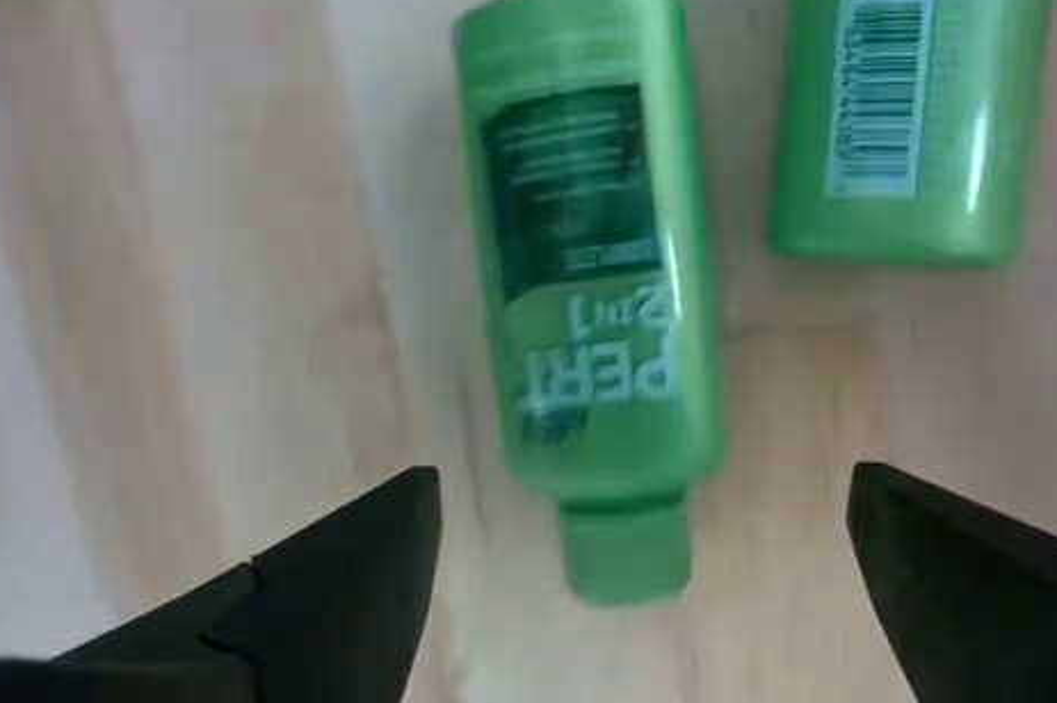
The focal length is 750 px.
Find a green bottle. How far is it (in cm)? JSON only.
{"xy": [918, 44], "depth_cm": 10.6}
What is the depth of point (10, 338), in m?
0.15
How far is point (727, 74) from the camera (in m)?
0.13
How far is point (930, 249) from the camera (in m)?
0.11
